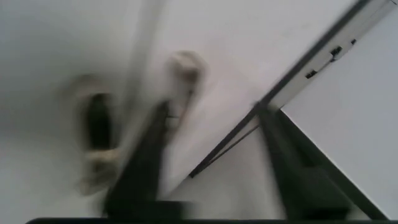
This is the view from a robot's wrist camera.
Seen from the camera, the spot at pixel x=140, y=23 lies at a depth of 11.8 cm.
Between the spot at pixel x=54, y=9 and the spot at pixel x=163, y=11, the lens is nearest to the spot at pixel x=54, y=9.
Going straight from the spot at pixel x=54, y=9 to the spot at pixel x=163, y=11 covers 6.1 cm.
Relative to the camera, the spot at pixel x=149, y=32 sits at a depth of 12.8 cm.
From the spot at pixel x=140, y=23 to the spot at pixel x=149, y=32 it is 1.0 cm.
